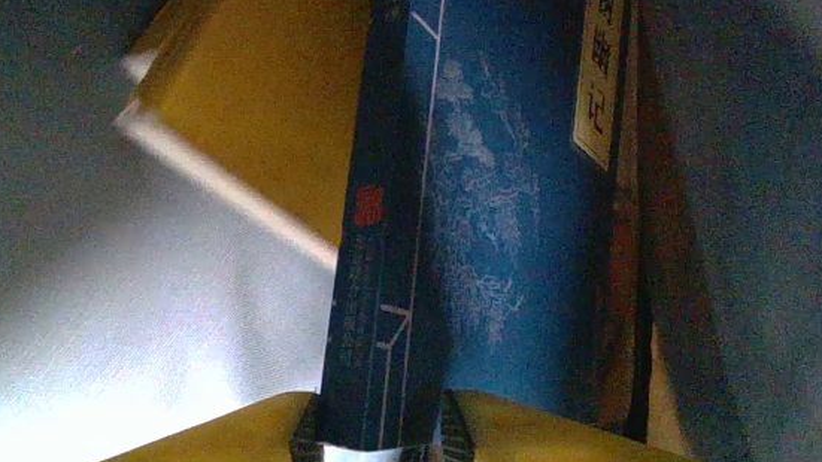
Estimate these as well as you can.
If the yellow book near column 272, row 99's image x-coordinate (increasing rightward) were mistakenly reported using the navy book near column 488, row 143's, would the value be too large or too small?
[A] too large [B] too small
[A] too large
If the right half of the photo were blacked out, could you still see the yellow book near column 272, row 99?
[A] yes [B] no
[A] yes
